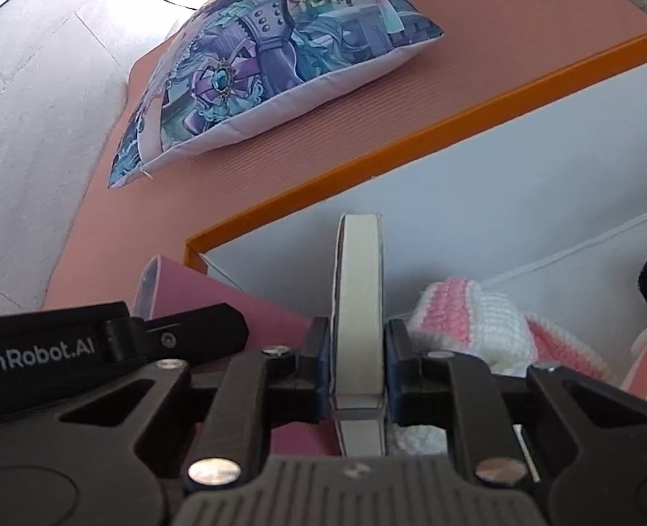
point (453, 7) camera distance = 44.8 centimetres
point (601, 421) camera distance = 7.1 centimetres
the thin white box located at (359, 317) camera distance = 13.0 centimetres
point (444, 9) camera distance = 45.6 centimetres
